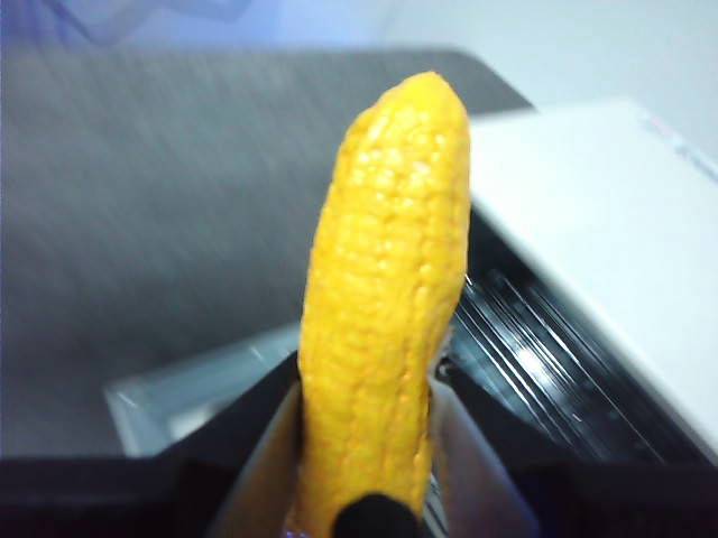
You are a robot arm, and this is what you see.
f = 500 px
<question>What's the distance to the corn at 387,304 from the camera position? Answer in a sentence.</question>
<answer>In this image, the depth of the corn at 387,304 is roughly 10.2 cm.</answer>
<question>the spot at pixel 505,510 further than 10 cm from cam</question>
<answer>no</answer>
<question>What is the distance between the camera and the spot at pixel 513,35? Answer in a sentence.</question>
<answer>The spot at pixel 513,35 sits 74.1 cm from the camera.</answer>
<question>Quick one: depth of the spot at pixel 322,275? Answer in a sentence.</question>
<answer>The spot at pixel 322,275 has a depth from the camera of 10.7 cm.</answer>
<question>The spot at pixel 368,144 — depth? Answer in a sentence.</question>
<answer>The spot at pixel 368,144 appears at a camera distance of 10.5 cm.</answer>
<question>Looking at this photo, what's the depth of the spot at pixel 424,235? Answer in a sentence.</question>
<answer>From where the picture was taken, the spot at pixel 424,235 is about 10.3 cm away.</answer>
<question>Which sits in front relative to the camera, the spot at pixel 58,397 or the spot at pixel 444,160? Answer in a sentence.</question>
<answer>Looking at the spot at pixel 58,397 and the spot at pixel 444,160, the camera sits closer to the spot at pixel 444,160.</answer>
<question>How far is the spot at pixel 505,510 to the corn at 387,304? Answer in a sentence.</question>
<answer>Measured point to point, the spot at pixel 505,510 and the corn at 387,304 are 4.2 cm apart.</answer>
